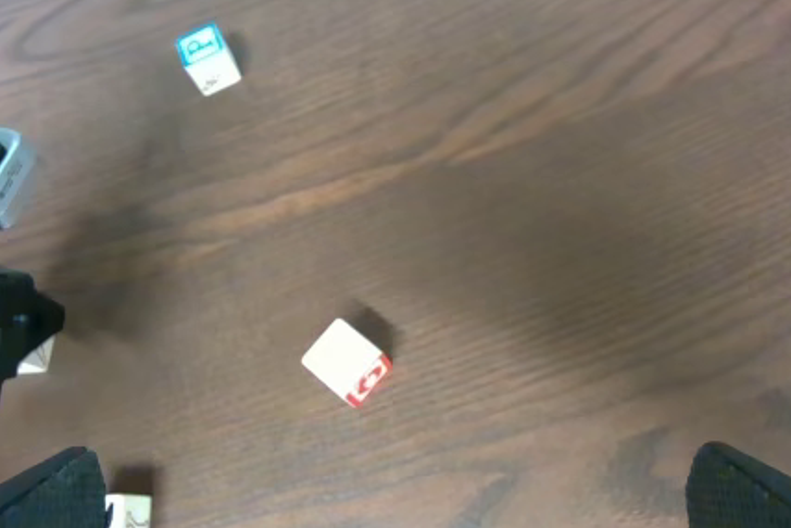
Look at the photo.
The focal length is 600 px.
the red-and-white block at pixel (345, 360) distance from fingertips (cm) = 21
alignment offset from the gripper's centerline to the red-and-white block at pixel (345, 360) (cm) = left 2 / down 9
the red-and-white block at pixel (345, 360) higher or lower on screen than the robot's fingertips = higher
